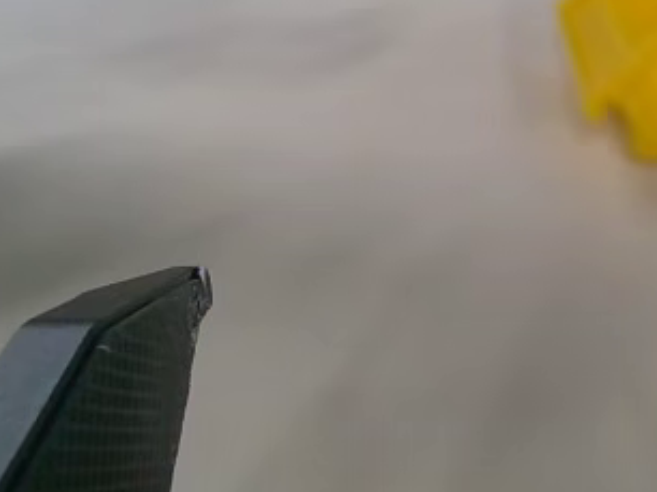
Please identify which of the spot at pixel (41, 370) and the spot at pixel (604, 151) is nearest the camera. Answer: the spot at pixel (41, 370)
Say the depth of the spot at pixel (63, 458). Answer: 6.8 cm
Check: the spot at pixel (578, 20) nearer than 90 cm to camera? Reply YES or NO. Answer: YES
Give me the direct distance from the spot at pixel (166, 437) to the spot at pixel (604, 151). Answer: 33.3 cm
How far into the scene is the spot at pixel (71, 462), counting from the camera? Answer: 6.9 cm
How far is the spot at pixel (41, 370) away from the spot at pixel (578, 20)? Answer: 37.9 cm
